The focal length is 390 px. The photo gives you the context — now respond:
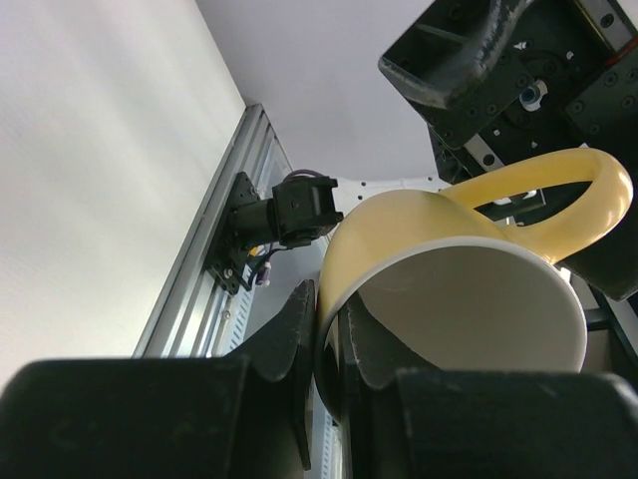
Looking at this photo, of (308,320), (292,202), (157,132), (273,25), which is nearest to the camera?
(308,320)

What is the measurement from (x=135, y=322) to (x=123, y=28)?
0.308m

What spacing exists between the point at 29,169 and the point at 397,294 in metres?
0.280

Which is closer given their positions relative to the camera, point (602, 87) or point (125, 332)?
point (602, 87)

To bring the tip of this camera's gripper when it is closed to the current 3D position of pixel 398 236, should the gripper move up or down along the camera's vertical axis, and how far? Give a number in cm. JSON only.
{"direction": "up", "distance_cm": 2.0}

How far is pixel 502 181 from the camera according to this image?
0.142m

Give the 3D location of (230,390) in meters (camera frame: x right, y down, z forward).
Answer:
(-0.010, 0.015, 0.040)

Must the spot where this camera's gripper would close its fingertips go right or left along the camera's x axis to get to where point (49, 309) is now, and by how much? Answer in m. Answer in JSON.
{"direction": "left", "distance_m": 0.198}

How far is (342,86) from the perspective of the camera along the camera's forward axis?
0.720m

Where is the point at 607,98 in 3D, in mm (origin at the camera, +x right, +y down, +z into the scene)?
(140, -70, 190)

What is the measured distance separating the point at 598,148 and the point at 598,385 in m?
0.214

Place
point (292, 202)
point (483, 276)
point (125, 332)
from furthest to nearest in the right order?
1. point (292, 202)
2. point (125, 332)
3. point (483, 276)

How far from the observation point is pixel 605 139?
197 millimetres

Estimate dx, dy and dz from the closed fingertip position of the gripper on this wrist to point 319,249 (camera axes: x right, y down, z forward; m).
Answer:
(-0.012, 0.004, 0.788)

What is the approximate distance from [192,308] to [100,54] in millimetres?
273

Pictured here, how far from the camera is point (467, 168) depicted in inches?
8.56

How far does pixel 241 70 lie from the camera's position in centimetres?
70.6

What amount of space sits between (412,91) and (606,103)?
0.115 metres

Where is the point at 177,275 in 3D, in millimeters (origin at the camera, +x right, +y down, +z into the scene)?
(-159, 39, 423)

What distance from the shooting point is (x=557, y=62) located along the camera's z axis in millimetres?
196

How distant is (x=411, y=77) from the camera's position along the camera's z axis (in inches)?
6.35

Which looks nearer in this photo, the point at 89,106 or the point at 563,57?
the point at 563,57

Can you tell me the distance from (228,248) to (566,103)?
1.366ft

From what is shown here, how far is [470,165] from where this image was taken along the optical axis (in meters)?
0.216

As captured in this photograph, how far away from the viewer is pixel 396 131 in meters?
0.774

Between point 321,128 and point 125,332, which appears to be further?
point 321,128

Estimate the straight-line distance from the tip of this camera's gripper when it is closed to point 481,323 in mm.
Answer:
65
